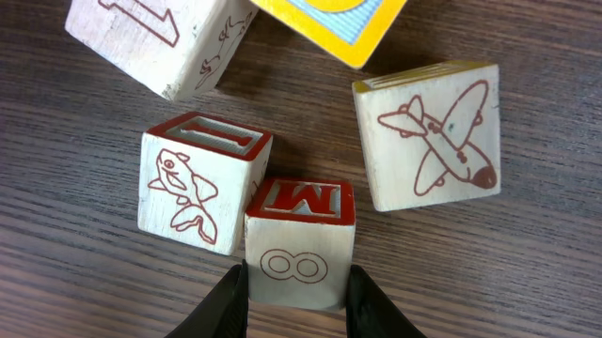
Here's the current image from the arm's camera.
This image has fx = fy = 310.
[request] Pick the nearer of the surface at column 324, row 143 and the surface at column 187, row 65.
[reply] surface at column 187, row 65
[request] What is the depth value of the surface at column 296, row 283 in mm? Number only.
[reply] 86
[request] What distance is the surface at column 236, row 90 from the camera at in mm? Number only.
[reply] 99
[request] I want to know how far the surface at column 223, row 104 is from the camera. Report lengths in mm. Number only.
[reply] 102
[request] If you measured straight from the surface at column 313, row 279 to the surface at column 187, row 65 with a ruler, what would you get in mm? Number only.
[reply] 64
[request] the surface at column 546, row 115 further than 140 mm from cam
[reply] nope
